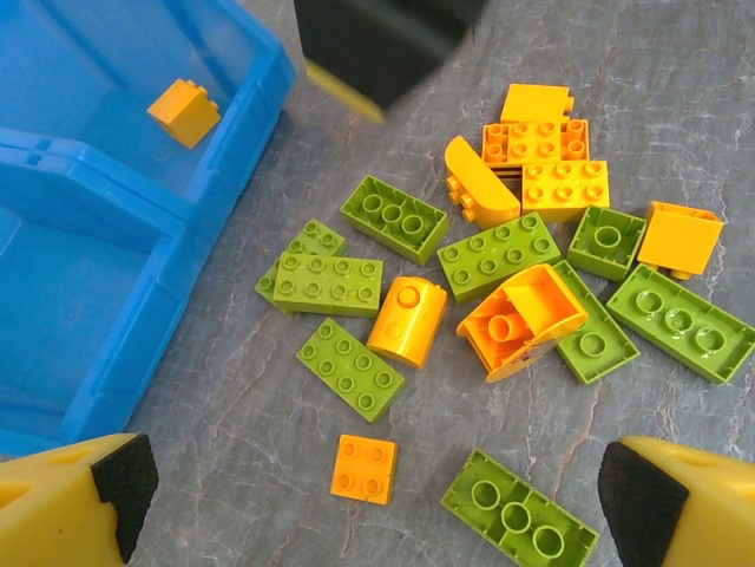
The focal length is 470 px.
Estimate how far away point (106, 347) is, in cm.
26.7
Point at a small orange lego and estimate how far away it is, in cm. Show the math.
Pixel: (365, 469)
Edges: (359, 500), (369, 438)
Span in pixels = √((369 − 359)² + (500 − 438)²) = 63 px
True span ≈ 3.2 cm
Distance = focal length × true span ÷ span in pixels = 470 × 3.2 ÷ 63 = 23.9 cm
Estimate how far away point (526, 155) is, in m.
0.288
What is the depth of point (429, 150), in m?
0.331
